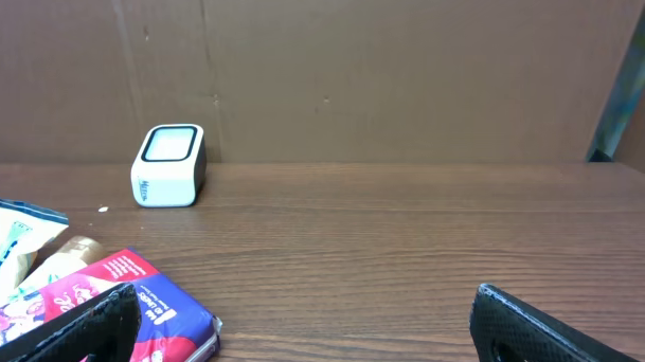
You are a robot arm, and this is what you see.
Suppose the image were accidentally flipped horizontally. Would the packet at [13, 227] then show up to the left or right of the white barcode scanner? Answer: right
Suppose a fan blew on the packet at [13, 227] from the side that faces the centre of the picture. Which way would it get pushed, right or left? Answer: left
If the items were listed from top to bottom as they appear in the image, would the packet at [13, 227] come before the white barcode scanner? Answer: no
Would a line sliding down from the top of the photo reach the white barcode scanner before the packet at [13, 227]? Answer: yes
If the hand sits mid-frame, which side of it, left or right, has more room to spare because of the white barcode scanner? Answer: right
